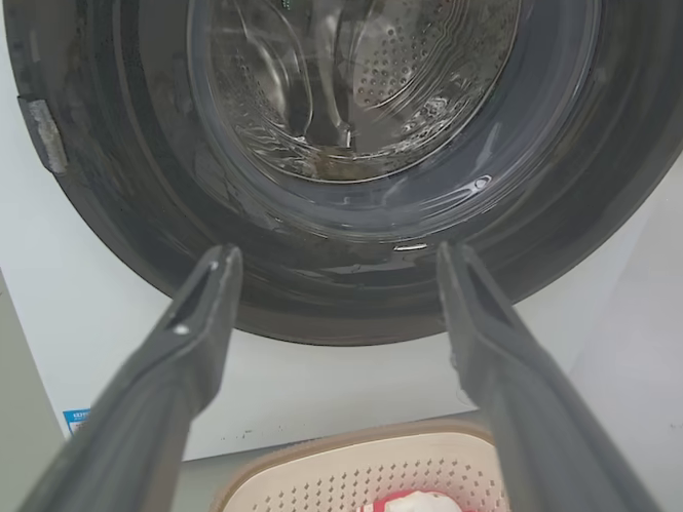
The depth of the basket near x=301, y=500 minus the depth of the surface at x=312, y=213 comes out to 82mm.
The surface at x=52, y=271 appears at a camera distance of 404mm.
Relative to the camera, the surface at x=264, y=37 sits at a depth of 371mm.
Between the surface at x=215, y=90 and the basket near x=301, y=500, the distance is 401mm.
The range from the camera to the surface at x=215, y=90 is 361mm.
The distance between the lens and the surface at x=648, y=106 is 396mm.
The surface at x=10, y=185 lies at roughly 354mm from the camera.
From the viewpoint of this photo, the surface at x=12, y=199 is 361mm away.
